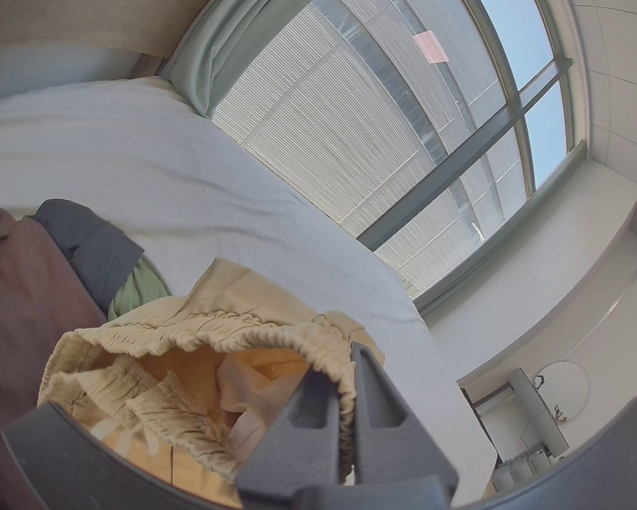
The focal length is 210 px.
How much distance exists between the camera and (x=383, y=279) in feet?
4.12

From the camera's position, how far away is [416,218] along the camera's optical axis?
1.44m

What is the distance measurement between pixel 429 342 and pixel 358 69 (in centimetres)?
155.0

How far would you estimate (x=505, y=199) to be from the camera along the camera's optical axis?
1473mm

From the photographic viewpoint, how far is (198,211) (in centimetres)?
43.2

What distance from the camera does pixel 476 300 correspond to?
1.68 m

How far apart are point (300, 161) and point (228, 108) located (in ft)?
1.57

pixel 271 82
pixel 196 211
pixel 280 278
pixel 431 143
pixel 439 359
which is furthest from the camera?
pixel 431 143

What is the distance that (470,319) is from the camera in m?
1.65

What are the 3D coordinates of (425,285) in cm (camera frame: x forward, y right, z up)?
(196.8, 105.7, -32.1)

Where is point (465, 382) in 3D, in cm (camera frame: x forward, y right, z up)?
(173.2, 147.0, -136.8)

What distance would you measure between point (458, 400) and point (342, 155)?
4.706ft

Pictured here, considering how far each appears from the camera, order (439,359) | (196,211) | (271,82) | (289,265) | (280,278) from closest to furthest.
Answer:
(196,211)
(280,278)
(289,265)
(271,82)
(439,359)

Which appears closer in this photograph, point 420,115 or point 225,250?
point 225,250

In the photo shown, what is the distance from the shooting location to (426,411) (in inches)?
21.62

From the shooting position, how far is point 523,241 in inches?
58.62

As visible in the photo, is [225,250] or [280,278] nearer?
[225,250]

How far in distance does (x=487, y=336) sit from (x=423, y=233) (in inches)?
43.90

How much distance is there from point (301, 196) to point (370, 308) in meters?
0.67

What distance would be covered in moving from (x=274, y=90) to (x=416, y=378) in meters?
1.38

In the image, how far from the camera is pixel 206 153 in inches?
23.96

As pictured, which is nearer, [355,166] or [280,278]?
[280,278]

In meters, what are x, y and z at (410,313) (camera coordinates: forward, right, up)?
(1.180, 0.534, -0.356)
